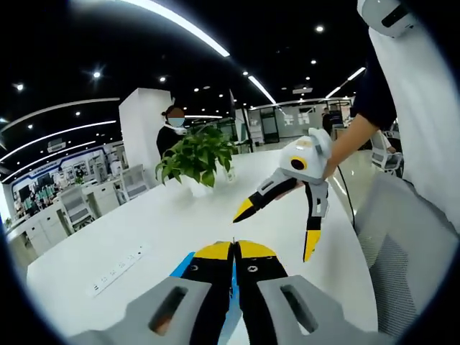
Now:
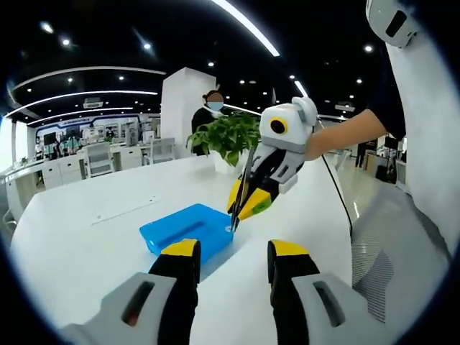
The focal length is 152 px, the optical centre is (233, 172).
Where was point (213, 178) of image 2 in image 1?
[194, 204]
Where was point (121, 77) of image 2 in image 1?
[77, 113]
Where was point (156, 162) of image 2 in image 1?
[131, 194]
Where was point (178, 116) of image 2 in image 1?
[141, 140]
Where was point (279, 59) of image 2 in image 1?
[230, 58]
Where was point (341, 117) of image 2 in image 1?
[301, 100]
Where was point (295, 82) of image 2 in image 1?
[249, 77]
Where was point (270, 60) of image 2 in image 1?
[221, 61]
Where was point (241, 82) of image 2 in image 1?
[196, 90]
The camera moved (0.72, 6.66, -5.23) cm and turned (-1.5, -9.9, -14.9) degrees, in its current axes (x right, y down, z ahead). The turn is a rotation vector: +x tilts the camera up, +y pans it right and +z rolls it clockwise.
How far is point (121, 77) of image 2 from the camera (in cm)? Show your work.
In image 1: (77, 113)
Lens distortion: too large to triangulate
Estimated depth ≈ 270.1 cm
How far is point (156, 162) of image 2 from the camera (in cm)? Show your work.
In image 1: (131, 194)
Lens distortion: too large to triangulate
Estimated depth ≈ 243.2 cm
